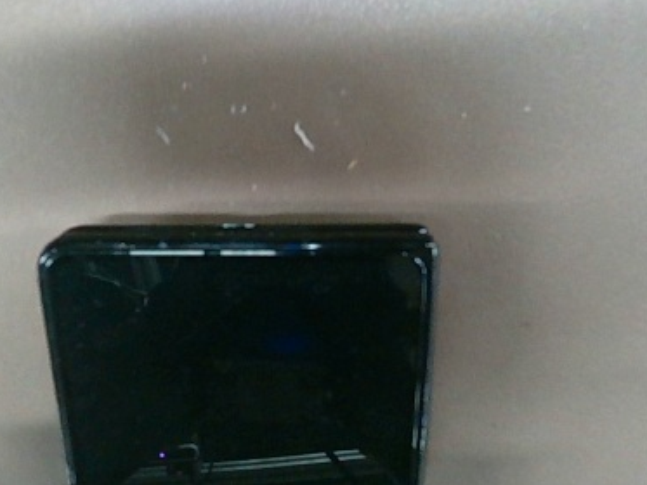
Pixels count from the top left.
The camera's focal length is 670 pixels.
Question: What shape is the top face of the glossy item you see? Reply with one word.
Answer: Rectangular

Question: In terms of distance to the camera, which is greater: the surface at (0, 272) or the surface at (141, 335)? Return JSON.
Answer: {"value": "surface at (0, 272)"}

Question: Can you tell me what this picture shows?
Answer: A glossy black object that looks like a phone or similar device lies on a plain greyish-brown surface marked with small pale flecks.

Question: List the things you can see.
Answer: I can see a shiny black device with rounded corners and a greyish-brown surface with small pale specks.

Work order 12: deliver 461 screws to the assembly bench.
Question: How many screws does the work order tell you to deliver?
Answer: The work order says to deliver 461 screws.

